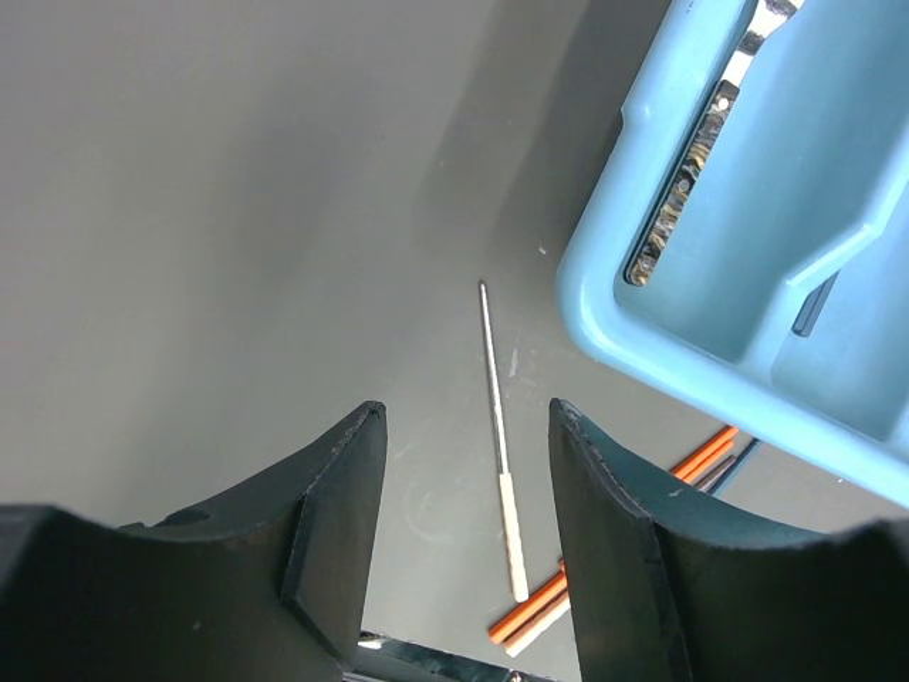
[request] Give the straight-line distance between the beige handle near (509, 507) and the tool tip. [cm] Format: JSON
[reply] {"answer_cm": 17.8}
